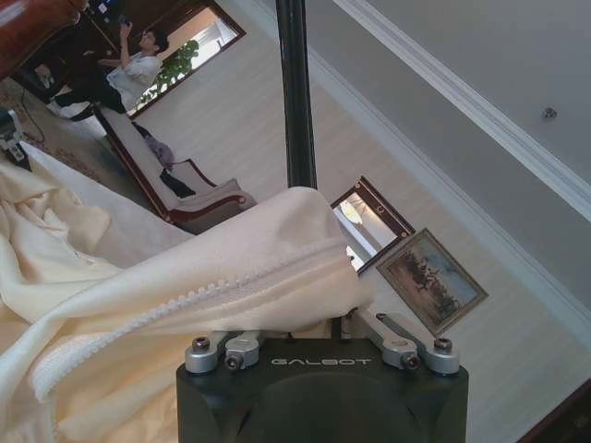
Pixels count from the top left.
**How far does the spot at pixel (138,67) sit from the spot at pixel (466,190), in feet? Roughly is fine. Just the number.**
11

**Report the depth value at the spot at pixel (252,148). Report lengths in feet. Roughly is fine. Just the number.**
13

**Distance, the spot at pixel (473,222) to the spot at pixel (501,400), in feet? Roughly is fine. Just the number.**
5

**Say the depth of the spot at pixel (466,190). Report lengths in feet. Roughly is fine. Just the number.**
11

